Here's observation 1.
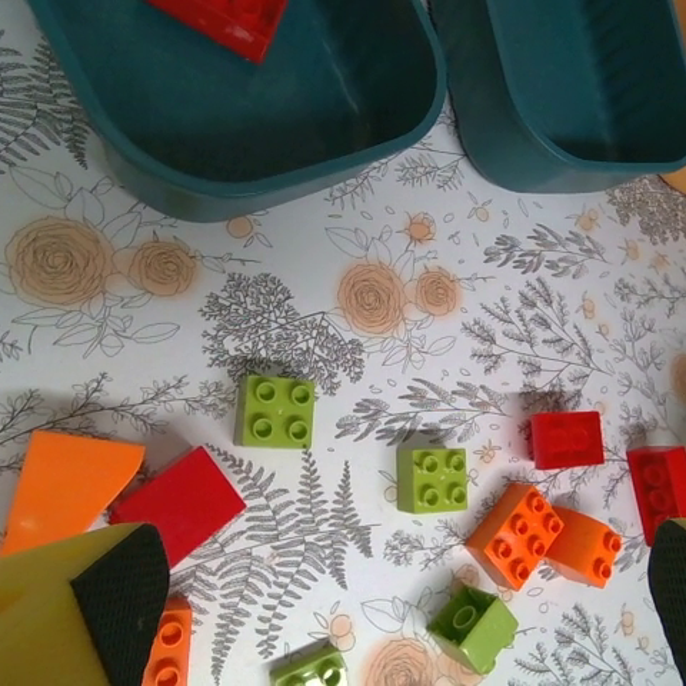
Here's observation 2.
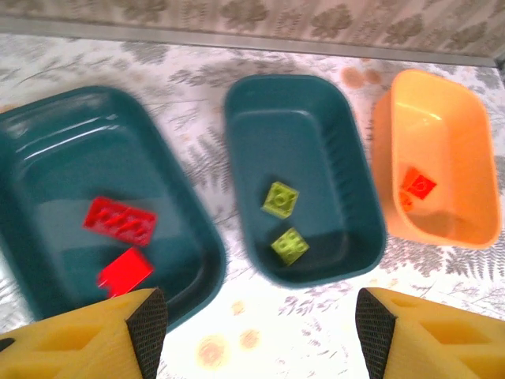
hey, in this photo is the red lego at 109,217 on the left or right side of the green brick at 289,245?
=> Left.
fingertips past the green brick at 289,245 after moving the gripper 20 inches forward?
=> Yes.
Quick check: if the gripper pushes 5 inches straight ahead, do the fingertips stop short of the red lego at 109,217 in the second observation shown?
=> Yes.
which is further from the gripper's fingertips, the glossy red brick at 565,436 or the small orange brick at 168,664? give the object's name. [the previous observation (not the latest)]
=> The glossy red brick.
